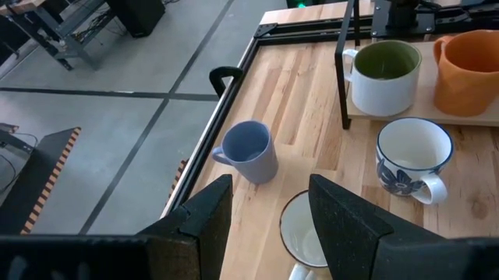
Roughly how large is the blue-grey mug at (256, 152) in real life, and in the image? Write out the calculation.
True size ≈ 11.2 cm
Opposite edges: (226, 134), (278, 165)
Apparent size = √((278 - 226)² + (165 - 134)²) = 61 px
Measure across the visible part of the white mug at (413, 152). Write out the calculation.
True size ≈ 11.0 cm
Opposite edges: (408, 194), (418, 118)
Apparent size = √((418 - 408)² + (194 - 118)²) = 77 px
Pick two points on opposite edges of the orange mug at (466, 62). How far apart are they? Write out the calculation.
True size ≈ 12.1 cm
Opposite edges: (466, 33), (466, 116)
Apparent size = 116 - 33 = 83 px
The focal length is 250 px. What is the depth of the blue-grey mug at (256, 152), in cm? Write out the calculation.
Depth = focal length · true size / apparent size = 250 · 11.2 / 61 = 45.9 cm
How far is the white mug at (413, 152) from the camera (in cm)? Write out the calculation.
Depth = focal length · true size / apparent size = 250 · 11.0 / 77 = 35.7 cm
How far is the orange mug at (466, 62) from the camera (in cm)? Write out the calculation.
Depth = focal length · true size / apparent size = 250 · 12.1 / 83 = 36.4 cm
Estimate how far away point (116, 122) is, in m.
2.312
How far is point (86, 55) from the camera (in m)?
3.009
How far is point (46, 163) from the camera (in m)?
2.252
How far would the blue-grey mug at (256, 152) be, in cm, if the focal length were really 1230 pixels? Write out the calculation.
Depth = focal length · true size / apparent size = 1230 · 11.2 / 61 = 225.8 cm
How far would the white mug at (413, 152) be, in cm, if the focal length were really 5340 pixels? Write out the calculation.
Depth = focal length · true size / apparent size = 5340 · 11.0 / 77 = 762.9 cm
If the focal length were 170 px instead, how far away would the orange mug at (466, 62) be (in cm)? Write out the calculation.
Depth = focal length · true size / apparent size = 170 · 12.1 / 83 = 24.8 cm
